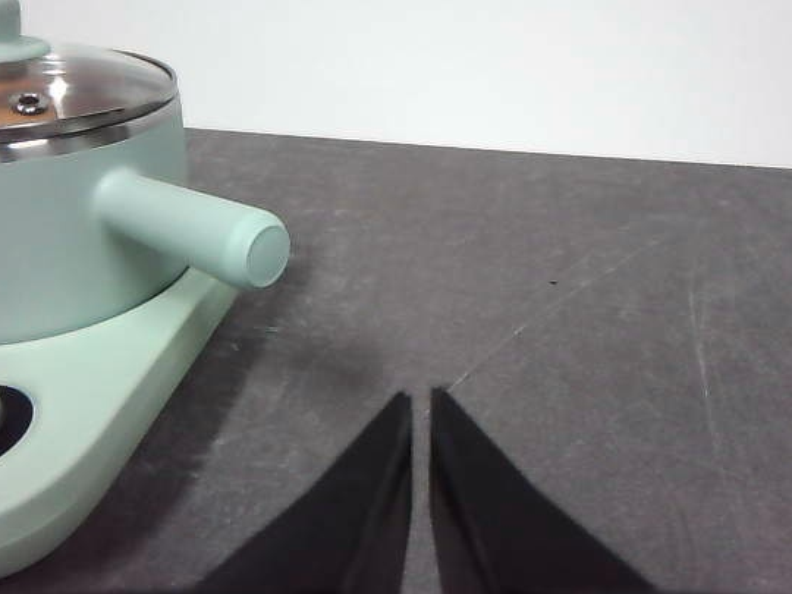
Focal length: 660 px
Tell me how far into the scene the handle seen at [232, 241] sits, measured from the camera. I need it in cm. 24.1 cm.
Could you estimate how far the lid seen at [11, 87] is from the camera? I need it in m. 0.271 m.
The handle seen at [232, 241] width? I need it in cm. 2.7 cm.
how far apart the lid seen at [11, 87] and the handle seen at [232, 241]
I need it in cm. 12.1 cm.
